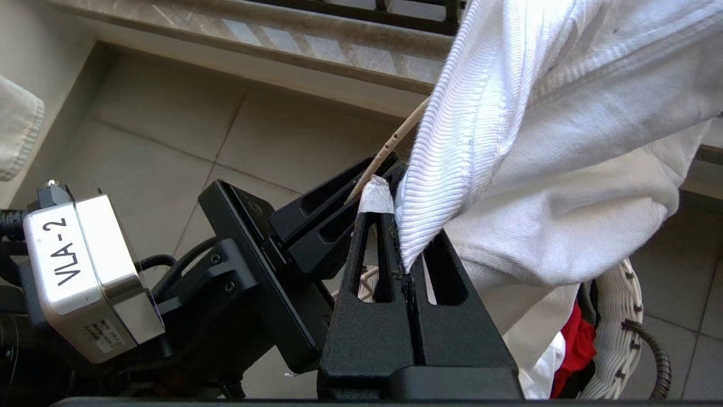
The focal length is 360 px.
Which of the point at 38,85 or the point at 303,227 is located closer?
the point at 303,227

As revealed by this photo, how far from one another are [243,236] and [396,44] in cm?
62.2

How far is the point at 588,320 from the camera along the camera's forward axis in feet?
1.733

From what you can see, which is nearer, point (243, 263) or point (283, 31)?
point (243, 263)

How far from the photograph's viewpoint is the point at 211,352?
18.7cm

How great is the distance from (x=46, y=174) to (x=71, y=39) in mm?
448

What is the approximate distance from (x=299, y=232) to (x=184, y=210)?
40.44 inches

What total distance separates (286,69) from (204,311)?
2.737 feet

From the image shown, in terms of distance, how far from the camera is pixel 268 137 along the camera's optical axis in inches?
42.48

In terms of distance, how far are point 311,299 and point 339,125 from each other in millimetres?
889

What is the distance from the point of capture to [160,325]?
0.171m

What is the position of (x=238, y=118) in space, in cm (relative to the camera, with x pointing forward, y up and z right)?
(112.2, 26.3, -38.5)

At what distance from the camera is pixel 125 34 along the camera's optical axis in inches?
44.14

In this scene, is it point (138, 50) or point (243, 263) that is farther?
point (138, 50)

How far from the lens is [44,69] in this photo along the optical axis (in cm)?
111.4

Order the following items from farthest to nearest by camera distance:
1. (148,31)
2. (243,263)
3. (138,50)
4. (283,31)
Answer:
1. (138,50)
2. (148,31)
3. (283,31)
4. (243,263)

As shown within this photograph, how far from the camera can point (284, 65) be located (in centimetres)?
88.2

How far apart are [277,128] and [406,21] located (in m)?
0.552

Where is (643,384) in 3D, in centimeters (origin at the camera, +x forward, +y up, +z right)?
(71.9, -35.5, 55.2)

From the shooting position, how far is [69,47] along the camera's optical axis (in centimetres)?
115.2

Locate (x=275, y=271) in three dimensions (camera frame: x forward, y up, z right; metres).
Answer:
(0.175, -0.032, -0.042)

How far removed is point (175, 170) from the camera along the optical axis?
1.131m

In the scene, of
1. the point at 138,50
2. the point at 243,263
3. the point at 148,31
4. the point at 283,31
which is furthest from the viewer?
the point at 138,50
